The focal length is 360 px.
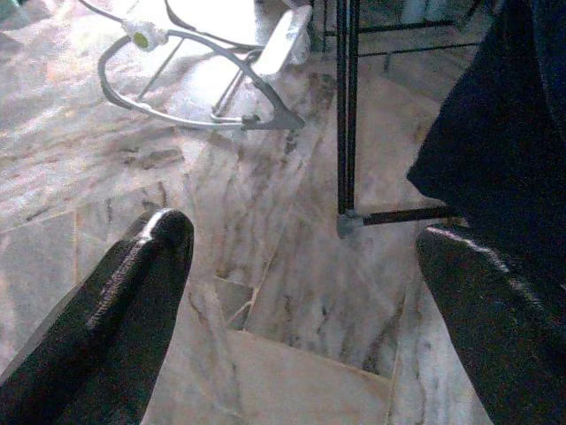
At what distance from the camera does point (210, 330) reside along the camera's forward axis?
0.71 metres

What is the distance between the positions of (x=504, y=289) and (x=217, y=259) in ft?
2.49

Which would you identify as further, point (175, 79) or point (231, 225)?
point (175, 79)

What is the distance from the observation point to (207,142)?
99.5 cm

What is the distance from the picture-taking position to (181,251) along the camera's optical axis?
89 millimetres

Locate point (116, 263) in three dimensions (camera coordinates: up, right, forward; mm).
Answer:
(-10, -34, 70)

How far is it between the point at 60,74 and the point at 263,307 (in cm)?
109.8

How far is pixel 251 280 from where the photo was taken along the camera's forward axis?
0.77 metres

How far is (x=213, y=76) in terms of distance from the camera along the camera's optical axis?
1.16 m

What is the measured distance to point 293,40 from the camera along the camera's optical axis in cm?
92.6

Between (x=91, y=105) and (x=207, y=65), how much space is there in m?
0.39

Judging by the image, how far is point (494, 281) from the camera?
7.1 cm

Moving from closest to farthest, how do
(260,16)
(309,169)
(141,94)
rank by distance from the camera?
1. (309,169)
2. (141,94)
3. (260,16)

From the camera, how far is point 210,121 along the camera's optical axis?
1.04m

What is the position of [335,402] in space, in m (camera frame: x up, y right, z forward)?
(-0.340, 0.090, 0.630)

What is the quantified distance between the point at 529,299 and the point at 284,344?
67.3cm

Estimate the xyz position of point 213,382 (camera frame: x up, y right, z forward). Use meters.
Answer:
(-0.317, -0.133, 0.658)

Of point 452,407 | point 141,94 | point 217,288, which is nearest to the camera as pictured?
point 452,407

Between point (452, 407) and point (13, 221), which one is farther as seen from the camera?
point (13, 221)

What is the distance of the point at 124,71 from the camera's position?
3.920ft

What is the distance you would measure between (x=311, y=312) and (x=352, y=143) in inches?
13.58

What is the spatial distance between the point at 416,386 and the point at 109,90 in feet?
3.44

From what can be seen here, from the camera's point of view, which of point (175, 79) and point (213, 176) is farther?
point (175, 79)
